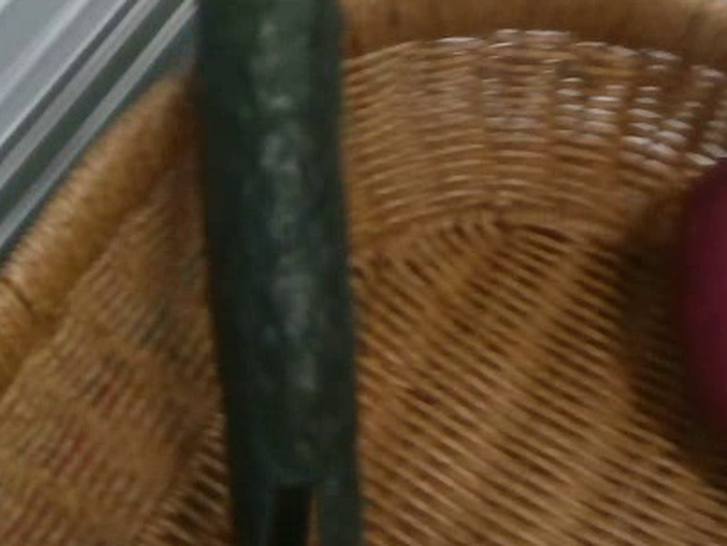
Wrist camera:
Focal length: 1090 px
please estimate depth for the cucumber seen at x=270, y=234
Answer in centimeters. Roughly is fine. 26cm.
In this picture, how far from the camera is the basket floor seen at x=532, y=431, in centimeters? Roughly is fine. I'd estimate 32cm.
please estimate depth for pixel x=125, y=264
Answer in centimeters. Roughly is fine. It's roughly 30cm from the lens.
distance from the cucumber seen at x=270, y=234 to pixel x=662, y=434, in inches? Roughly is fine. It's about 5in.
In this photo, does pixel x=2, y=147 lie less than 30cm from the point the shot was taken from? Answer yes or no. No
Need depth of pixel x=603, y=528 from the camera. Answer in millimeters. I'd estimate 308mm.
